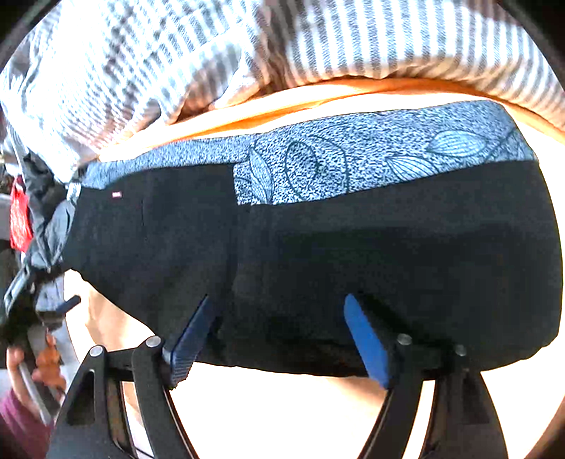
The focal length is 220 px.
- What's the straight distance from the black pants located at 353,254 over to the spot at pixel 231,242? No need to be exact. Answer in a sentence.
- The actual distance between the black pants located at 353,254 and the spot at pixel 231,242 is close to 9 centimetres.
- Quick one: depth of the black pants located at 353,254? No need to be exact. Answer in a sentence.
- The black pants located at 353,254 sits 12 centimetres from the camera.
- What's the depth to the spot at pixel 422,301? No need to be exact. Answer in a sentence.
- The spot at pixel 422,301 appears at a camera distance of 9 centimetres.
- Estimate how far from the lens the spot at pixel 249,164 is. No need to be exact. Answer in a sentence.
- The camera is separated from the spot at pixel 249,164 by 16 centimetres.
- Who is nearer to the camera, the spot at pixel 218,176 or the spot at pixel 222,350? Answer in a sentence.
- Of the spot at pixel 218,176 and the spot at pixel 222,350, nearest the camera position is the spot at pixel 222,350.
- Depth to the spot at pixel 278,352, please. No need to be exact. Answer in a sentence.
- The distance from the camera to the spot at pixel 278,352 is 13 centimetres.
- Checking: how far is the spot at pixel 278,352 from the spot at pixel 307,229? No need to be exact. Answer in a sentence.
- The spot at pixel 307,229 lies at a distance from the spot at pixel 278,352 of about 8 centimetres.
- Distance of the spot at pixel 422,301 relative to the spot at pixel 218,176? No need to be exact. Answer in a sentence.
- In the real scene, the spot at pixel 218,176 and the spot at pixel 422,301 are separated by 18 centimetres, point to point.
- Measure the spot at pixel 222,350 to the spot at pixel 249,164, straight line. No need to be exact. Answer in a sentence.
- As the crow flies, the spot at pixel 222,350 to the spot at pixel 249,164 is 15 centimetres.
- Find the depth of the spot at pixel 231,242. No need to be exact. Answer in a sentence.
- Along the camera's viewing axis, the spot at pixel 231,242 is 16 centimetres out.
